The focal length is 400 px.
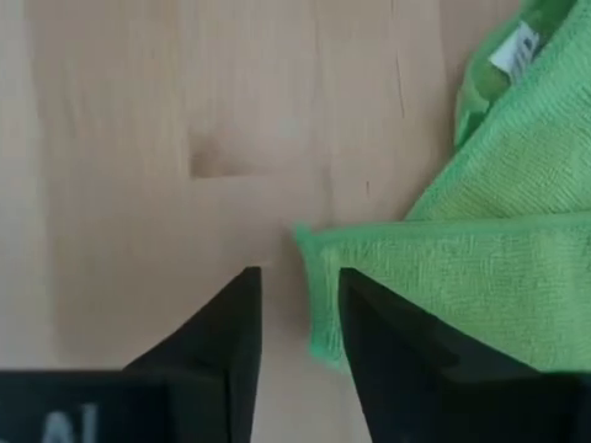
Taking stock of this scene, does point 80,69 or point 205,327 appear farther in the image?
point 80,69

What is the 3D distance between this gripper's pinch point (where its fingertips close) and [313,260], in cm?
2.4

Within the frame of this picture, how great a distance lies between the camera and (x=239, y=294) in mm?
84

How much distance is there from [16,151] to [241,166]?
2.78 inches

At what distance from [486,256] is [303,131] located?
77 millimetres

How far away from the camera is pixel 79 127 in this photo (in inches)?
4.75

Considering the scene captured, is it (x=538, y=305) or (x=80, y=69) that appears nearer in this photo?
(x=80, y=69)

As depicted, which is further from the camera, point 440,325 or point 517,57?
point 517,57

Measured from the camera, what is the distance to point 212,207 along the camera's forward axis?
13.1cm

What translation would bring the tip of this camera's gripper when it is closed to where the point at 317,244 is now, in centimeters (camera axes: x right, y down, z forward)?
(0.6, -1.1, 2.4)

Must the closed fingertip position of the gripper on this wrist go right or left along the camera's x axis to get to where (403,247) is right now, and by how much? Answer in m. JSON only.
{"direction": "right", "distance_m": 0.035}

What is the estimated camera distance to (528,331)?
0.485 ft

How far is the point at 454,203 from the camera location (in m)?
0.146

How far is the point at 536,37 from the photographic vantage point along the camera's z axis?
0.151 metres

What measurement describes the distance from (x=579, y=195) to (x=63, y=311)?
18.4 centimetres

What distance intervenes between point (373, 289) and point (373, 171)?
6.4 centimetres

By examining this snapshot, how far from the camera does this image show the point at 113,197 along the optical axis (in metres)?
0.123

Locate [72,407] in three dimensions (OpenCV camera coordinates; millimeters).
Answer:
(-19, 16, 33)

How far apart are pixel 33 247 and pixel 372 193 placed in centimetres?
11.3

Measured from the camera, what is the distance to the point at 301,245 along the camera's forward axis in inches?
5.28

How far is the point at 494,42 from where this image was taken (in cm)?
15.2

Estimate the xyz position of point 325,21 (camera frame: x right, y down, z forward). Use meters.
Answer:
(0.010, -0.069, 0.139)

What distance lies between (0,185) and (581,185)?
0.199 meters

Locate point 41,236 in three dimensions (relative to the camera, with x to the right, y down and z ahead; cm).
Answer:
(-8.0, 0.5, 11.8)

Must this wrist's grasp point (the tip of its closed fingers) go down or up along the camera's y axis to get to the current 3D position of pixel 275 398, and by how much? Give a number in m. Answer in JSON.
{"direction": "down", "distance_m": 0.043}

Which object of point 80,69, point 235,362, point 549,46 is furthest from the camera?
point 549,46

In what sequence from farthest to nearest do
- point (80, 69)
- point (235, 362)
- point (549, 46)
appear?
1. point (549, 46)
2. point (80, 69)
3. point (235, 362)
